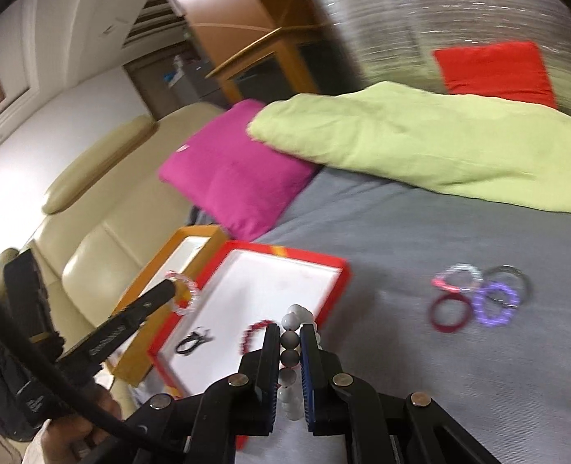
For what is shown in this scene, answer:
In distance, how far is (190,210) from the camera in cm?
67.2

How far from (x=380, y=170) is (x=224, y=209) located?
0.315 metres

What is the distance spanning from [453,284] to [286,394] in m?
0.234

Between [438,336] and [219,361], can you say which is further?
[219,361]

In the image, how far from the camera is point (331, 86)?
0.874 m

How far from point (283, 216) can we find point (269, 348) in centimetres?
43.3

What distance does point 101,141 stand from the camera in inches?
26.09

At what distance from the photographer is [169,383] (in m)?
0.290

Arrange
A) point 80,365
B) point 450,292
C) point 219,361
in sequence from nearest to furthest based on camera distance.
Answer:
point 80,365 → point 450,292 → point 219,361

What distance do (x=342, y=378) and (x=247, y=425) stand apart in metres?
0.033

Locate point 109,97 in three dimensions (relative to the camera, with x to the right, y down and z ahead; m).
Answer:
(-2.768, -2.275, 2.916)

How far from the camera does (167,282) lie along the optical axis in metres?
0.216

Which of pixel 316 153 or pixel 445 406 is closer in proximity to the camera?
pixel 445 406

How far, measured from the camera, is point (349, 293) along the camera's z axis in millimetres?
302

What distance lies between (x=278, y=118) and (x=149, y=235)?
44.2 centimetres

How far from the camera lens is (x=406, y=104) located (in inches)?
18.90

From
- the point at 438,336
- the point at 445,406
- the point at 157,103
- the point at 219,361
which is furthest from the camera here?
the point at 157,103

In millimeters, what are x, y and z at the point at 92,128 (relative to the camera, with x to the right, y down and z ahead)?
(-2904, -1700, 2790)

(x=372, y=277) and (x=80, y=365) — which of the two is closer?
(x=80, y=365)

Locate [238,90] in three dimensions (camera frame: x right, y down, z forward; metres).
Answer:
(-0.199, -0.618, 0.966)

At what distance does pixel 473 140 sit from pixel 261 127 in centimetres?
40.4

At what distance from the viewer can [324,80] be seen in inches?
33.36

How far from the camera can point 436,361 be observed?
18.7 cm
